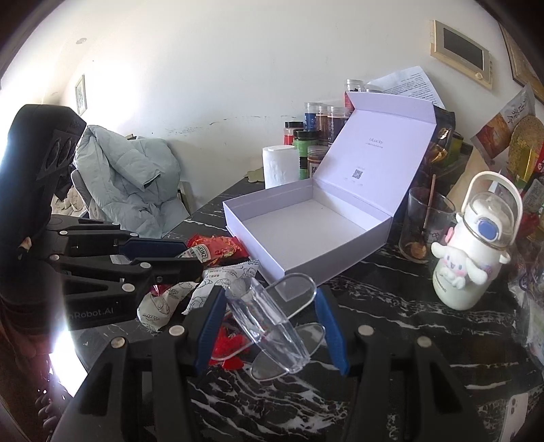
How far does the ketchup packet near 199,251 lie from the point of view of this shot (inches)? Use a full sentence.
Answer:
Along the camera's viewing axis, the ketchup packet near 199,251 is 6.5 in out.
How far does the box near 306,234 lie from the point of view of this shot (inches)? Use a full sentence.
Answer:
Along the camera's viewing axis, the box near 306,234 is 15.0 in out.
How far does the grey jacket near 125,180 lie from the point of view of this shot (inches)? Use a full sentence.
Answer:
Along the camera's viewing axis, the grey jacket near 125,180 is 27.7 in out.
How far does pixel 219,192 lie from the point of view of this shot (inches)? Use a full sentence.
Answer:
Along the camera's viewing axis, pixel 219,192 is 36.5 in out.
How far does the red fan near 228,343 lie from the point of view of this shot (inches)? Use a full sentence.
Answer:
Along the camera's viewing axis, the red fan near 228,343 is 7.5 in out.
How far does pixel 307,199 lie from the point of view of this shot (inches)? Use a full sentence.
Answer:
Along the camera's viewing axis, pixel 307,199 is 19.4 in out.
